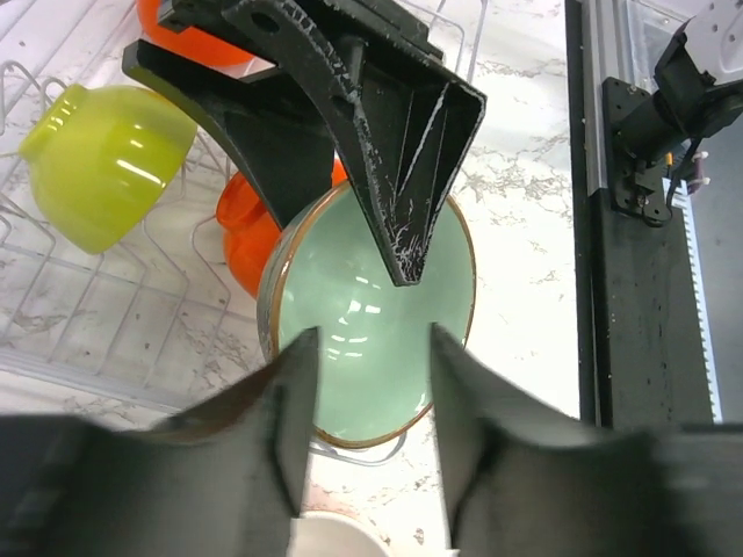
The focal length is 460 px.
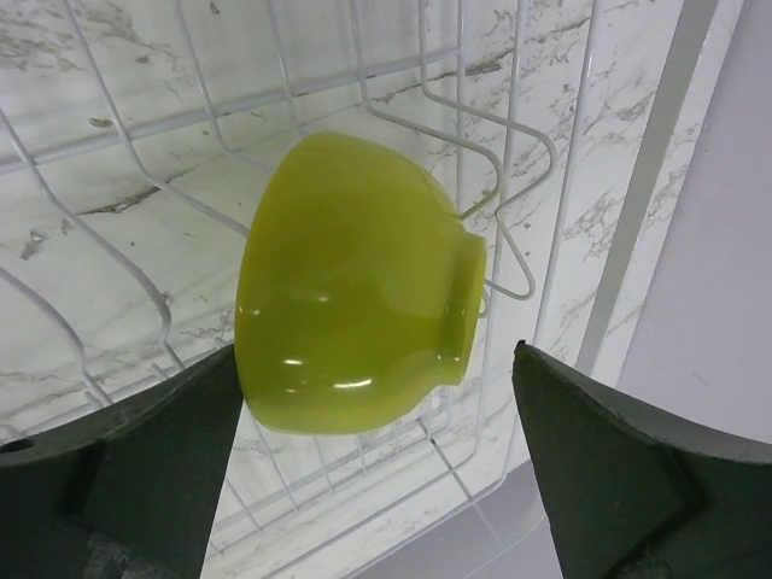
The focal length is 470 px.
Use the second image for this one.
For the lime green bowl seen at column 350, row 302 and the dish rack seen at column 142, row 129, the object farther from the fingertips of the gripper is the dish rack.
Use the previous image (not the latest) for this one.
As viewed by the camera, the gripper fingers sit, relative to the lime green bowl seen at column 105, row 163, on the right.
